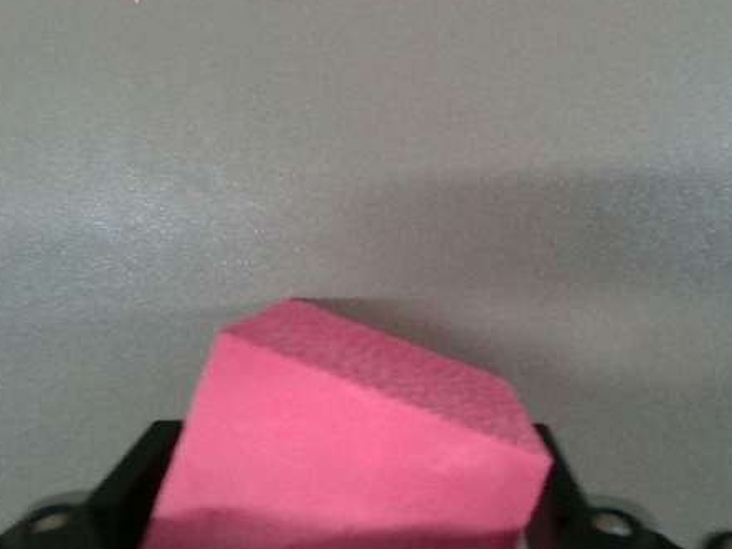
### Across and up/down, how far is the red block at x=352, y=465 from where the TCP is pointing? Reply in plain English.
Jog 0.004 m right and 0.029 m up.

